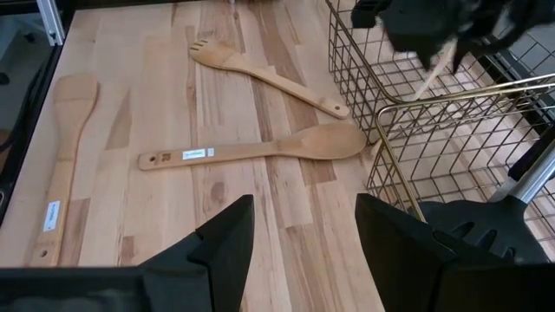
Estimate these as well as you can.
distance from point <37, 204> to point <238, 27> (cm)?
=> 42.1 centimeters
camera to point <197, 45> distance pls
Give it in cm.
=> 50.0 centimeters
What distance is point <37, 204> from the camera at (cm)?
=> 33.4 centimeters
